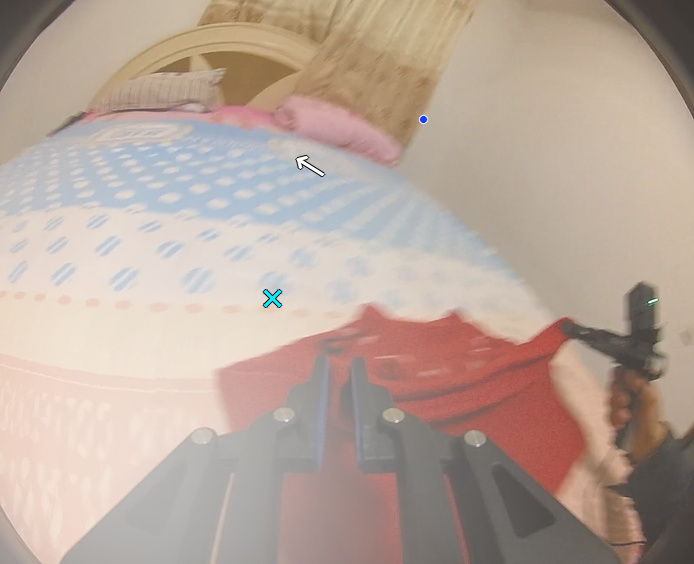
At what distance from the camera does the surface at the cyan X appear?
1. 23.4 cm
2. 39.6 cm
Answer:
1. 23.4 cm
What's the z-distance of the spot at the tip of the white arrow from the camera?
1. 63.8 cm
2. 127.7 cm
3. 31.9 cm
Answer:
1. 63.8 cm
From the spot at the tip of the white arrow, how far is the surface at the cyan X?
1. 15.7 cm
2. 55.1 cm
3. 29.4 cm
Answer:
2. 55.1 cm
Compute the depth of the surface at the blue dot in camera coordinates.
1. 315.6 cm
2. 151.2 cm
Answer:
2. 151.2 cm
